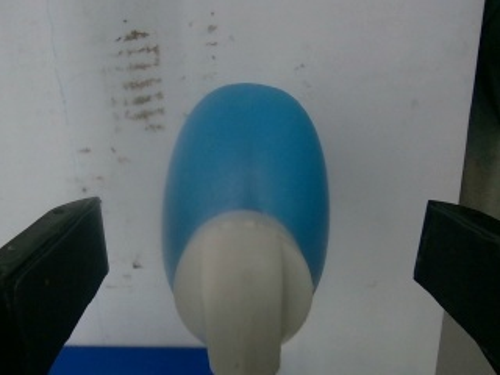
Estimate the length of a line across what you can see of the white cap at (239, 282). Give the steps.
Actual size ~ 3.3 cm
Opposite edges: (205, 224), (279, 350)
Size in the image = sqrt((279 - 205)**2 + (350 - 224)**2) = 146 px
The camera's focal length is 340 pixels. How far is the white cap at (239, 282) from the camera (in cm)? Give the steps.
Depth = focal length * actual size / size in the image = 340 * 3.3 / 146 = 7.7 cm
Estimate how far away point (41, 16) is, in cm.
24.3
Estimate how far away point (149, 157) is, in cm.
26.4
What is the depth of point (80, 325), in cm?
30.4
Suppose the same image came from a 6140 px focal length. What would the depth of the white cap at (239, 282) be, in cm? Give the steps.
Depth = focal length * actual size / size in the image = 6140 * 3.3 / 146 = 138.8 cm
